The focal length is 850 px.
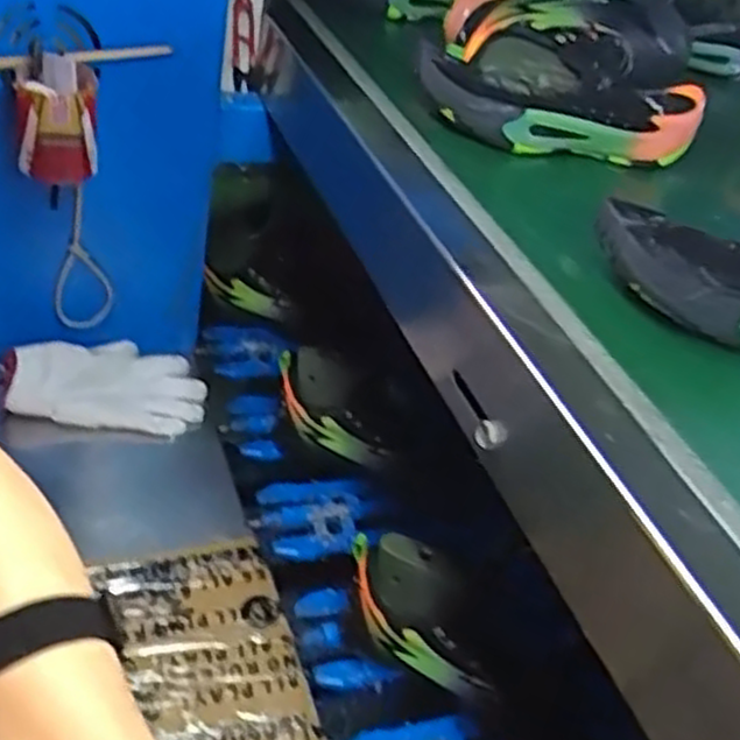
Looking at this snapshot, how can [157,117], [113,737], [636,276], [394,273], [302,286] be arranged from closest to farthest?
[113,737], [636,276], [394,273], [157,117], [302,286]

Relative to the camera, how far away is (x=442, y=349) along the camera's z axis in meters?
0.528

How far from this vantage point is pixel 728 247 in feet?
1.834

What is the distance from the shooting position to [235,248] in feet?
3.449

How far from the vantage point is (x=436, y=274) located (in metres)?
0.535

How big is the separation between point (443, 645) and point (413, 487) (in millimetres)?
218

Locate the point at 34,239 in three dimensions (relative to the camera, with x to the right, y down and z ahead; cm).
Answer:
(-33.3, -12.9, 83.4)

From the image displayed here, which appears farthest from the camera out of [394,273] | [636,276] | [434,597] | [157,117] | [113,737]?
[157,117]

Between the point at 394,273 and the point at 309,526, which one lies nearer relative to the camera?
the point at 394,273

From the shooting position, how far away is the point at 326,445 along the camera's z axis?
0.896m

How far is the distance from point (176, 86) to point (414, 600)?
0.534m

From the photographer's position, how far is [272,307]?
106.8 cm

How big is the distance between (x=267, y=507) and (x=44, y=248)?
0.344 meters

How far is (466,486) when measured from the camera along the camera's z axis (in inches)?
34.27

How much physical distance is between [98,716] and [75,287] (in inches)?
25.41

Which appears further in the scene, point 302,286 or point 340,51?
point 302,286

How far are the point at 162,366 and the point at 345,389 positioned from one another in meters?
0.214

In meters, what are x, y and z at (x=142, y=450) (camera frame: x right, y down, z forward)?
(-0.229, 0.081, 0.853)

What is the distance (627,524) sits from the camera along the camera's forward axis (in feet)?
1.250

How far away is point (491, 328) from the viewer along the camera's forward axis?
1.554 ft

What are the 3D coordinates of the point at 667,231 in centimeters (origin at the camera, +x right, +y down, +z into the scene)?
(19.0, -8.9, 54.7)

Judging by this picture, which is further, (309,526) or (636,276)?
(309,526)

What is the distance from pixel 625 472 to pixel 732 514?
5.4 centimetres
